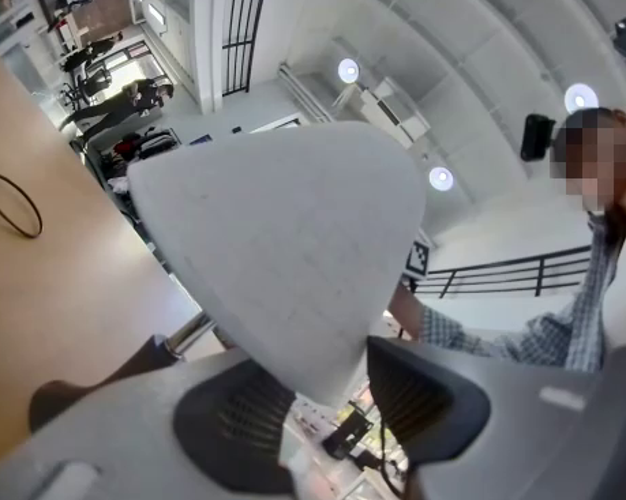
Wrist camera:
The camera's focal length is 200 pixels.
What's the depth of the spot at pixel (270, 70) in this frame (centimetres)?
The depth is 373.3 centimetres.
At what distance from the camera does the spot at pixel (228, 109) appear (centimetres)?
Somewhere near 373.1 centimetres.
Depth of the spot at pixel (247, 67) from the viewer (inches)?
It's about 132.2 inches away.
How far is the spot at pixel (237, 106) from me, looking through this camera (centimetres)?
I'd estimate 380.8 centimetres.
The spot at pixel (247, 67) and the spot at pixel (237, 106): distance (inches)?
35.1 inches or so.
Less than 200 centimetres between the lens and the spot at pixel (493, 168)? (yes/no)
no
